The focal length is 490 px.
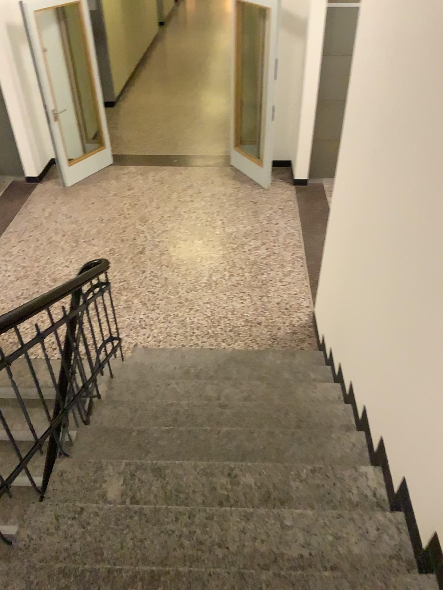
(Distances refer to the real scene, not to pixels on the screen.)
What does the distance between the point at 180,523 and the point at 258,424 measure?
946 millimetres

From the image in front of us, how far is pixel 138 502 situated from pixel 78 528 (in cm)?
26

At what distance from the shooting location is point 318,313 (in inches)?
159

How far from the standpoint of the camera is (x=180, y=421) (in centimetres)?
286

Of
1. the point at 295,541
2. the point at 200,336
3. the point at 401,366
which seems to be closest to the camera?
the point at 295,541

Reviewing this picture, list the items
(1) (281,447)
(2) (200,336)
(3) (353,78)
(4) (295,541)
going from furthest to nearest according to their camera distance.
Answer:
(2) (200,336) → (3) (353,78) → (1) (281,447) → (4) (295,541)

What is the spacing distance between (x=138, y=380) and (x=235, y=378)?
687 mm

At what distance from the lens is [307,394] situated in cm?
326

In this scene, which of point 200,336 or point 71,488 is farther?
point 200,336

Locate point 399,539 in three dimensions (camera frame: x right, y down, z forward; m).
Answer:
(0.69, 0.97, 1.90)

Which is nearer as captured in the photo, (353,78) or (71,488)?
(71,488)

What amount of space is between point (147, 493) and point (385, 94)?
7.03 feet

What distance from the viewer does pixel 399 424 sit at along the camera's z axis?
2.04m

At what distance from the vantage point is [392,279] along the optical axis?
224 cm

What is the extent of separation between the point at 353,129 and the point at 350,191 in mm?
375

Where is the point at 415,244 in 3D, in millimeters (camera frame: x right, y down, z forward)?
(777, -177, 1963)

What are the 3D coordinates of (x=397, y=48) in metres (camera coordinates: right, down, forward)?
(0.78, -1.06, 2.16)

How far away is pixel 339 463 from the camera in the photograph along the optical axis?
2.38 metres

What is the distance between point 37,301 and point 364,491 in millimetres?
1676

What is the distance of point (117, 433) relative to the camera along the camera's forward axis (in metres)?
2.69

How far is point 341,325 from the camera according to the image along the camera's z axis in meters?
3.34

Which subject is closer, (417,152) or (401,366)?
(417,152)

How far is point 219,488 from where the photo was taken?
86.8 inches
